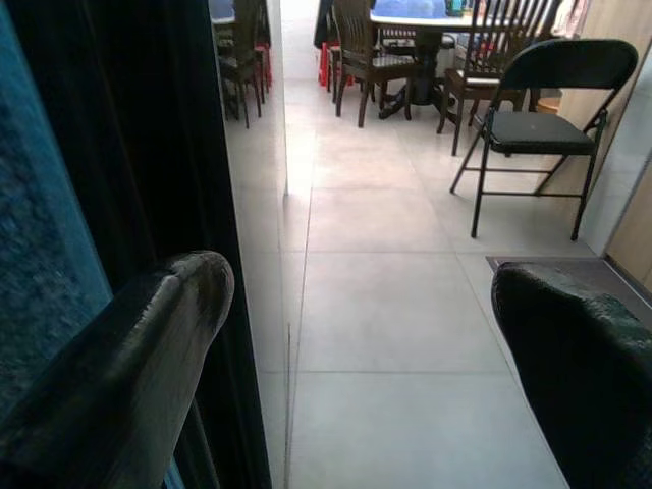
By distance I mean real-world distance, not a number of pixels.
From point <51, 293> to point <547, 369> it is 25 cm.
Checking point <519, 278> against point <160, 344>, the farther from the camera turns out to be point <519, 278>.
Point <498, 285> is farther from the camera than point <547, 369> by 2 cm.
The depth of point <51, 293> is 23 cm.
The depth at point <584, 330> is 7 cm.
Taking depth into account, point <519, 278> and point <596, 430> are 3 cm apart.
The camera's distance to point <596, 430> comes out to 7 cm.
